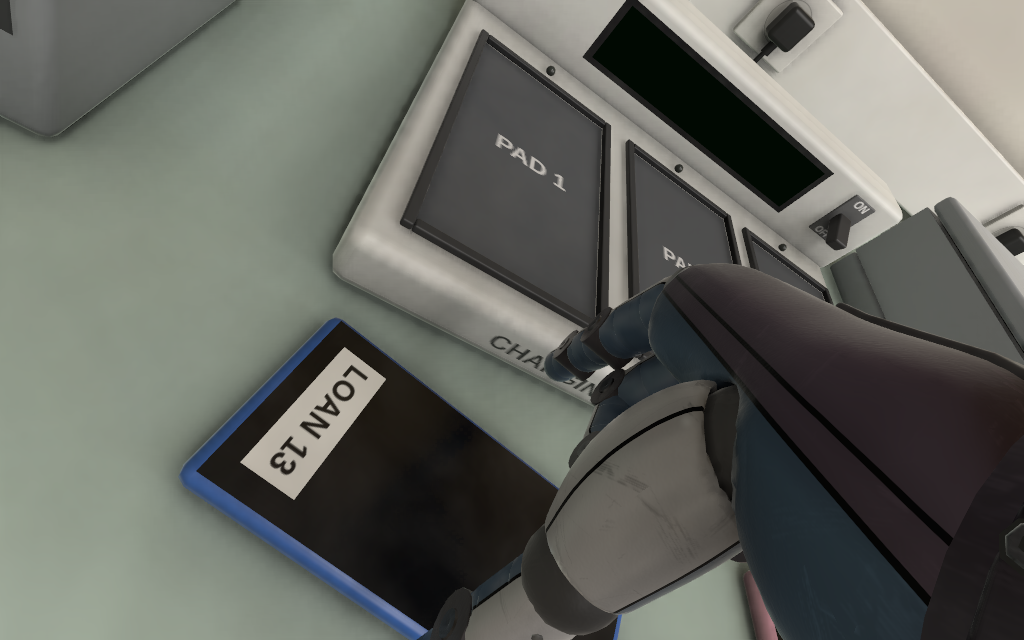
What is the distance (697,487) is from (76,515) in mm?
146

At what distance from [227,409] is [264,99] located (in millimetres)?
145

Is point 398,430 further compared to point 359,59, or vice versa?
point 359,59

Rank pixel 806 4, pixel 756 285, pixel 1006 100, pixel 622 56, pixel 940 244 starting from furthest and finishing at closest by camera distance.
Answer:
pixel 1006 100
pixel 806 4
pixel 940 244
pixel 622 56
pixel 756 285

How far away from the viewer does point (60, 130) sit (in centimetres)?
17.0

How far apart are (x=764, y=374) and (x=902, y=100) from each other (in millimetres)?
805

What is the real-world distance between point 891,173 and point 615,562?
0.875 metres

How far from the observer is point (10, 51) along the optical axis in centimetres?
14.7

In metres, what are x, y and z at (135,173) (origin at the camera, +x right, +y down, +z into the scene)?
(-0.129, -0.050, 0.182)

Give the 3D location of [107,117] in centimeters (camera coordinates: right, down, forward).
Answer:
(-14.3, -7.1, 18.7)

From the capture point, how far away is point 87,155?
6.93 inches

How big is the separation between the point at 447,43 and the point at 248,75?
110mm

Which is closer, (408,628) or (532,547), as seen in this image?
(532,547)

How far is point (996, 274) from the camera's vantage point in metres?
0.426

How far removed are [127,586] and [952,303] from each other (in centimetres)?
56.5

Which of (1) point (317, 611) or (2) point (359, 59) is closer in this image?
(1) point (317, 611)

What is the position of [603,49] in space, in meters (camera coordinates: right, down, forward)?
(0.060, -0.176, 0.345)

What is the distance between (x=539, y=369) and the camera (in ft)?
0.753

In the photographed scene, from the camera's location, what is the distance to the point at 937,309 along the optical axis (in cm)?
45.3

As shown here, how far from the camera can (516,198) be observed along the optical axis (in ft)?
0.820

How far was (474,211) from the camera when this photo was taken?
227 mm

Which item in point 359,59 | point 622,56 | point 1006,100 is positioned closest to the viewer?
point 359,59

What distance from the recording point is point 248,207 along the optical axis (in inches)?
7.91
